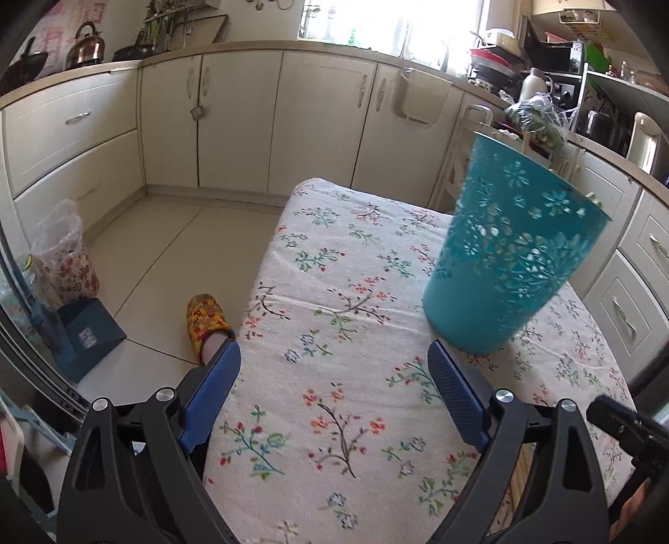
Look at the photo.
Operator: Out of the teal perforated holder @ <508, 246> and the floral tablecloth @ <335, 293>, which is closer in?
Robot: teal perforated holder
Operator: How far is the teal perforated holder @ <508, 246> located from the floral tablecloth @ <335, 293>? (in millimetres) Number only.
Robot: 142
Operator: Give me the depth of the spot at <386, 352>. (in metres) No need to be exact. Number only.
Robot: 0.18
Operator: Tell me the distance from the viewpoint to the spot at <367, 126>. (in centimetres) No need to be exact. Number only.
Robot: 91
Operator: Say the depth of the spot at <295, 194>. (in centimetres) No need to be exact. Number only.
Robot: 36
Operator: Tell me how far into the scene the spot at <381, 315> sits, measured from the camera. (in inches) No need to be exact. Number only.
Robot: 8
